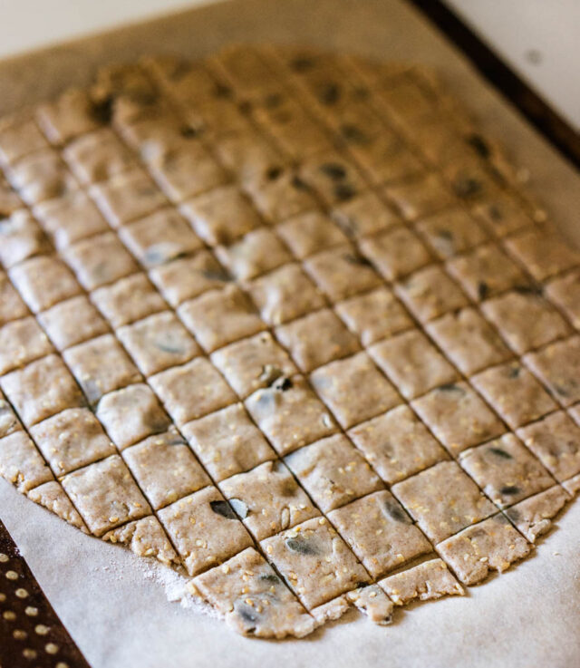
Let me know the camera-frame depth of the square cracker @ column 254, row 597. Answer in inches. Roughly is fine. The distance from the camera to the square cracker @ column 254, row 597 is 16 inches.
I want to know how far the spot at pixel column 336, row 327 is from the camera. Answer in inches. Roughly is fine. Seen from the camera, the spot at pixel column 336, row 327 lies at a depth of 19 inches.
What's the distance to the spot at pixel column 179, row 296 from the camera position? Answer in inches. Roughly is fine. Measured from the camera, the spot at pixel column 179, row 296 is 19 inches away.
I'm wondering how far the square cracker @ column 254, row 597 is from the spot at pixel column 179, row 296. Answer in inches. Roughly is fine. In the real scene, the spot at pixel column 179, row 296 and the square cracker @ column 254, row 597 are separated by 5 inches, point to point.
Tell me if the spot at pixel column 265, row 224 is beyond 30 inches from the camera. no
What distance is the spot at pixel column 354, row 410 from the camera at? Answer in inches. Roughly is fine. Along the camera's viewing axis, the spot at pixel column 354, row 410 is 18 inches out.
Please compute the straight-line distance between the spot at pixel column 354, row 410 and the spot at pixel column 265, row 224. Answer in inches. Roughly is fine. The Euclidean distance from the spot at pixel column 354, row 410 to the spot at pixel column 265, row 224 measures 4 inches.
